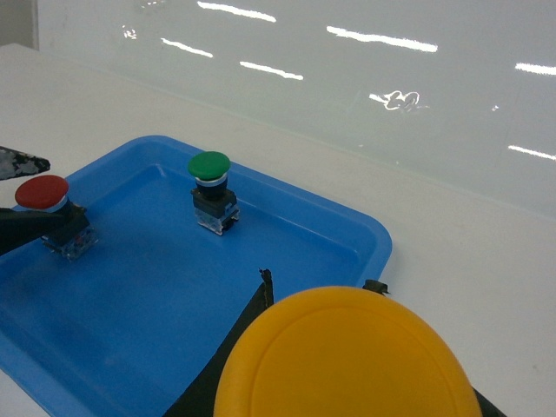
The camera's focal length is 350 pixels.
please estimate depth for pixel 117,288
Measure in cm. Roughly 30.2 centimeters
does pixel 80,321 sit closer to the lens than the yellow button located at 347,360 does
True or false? False
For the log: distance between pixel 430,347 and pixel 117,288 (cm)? Roughly 29.5 centimeters
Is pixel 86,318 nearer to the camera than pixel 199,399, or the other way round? Pixel 199,399
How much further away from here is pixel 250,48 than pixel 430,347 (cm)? Roughly 44.7 centimeters
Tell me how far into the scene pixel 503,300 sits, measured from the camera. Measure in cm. Roughly 30.4 centimeters
